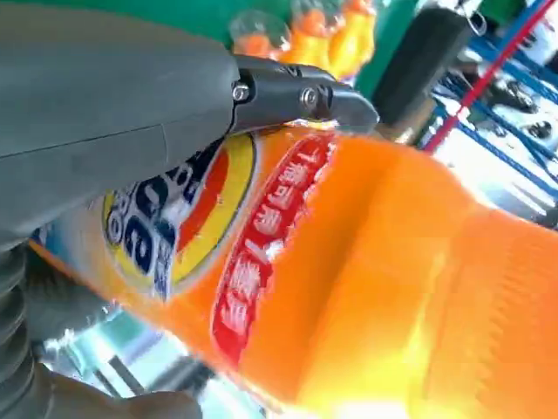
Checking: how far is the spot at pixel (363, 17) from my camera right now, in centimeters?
47.6 centimeters from the camera.
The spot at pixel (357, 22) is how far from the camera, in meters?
Roughly 0.472 meters from the viewpoint.
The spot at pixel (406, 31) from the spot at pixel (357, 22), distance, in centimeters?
Estimated: 35.9 centimeters.
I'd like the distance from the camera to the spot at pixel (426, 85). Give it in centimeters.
Its depth is about 81.0 centimeters.
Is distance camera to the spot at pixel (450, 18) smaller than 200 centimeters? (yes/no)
Yes
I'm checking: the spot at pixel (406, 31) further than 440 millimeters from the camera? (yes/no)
Yes
